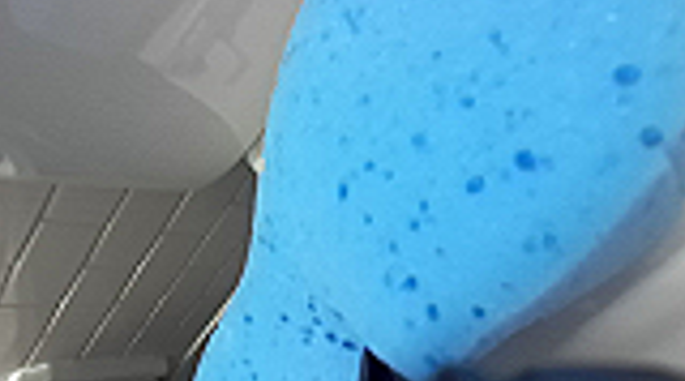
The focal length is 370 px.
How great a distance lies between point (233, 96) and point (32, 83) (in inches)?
4.70

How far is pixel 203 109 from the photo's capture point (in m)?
0.271

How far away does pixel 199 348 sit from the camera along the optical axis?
0.869 metres

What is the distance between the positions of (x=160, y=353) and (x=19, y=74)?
2.455ft

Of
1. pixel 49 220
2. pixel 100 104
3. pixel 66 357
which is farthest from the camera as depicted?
pixel 66 357

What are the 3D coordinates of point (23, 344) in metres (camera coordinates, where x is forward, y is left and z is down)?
(0.568, 0.501, 0.242)

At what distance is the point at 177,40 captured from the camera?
0.784 feet

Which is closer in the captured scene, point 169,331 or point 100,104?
point 100,104

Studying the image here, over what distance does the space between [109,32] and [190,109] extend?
0.220ft

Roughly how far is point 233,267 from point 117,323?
0.221 metres

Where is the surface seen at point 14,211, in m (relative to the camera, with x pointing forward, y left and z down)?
(0.430, 0.389, 0.025)

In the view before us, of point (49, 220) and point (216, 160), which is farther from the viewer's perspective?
point (49, 220)

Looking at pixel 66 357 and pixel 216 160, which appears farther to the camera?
pixel 66 357

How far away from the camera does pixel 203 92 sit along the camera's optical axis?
0.263 m

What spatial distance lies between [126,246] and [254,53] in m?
0.432

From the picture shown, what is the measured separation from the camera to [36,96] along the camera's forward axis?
0.221 m

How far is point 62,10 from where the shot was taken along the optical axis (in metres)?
0.201

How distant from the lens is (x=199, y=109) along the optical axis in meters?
0.269

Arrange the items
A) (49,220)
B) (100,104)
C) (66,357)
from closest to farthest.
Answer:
(100,104) → (49,220) → (66,357)

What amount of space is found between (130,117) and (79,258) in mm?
384

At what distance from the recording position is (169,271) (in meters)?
0.645

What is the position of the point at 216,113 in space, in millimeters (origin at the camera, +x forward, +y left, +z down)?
(277, 94, -58)

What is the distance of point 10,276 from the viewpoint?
0.480 meters
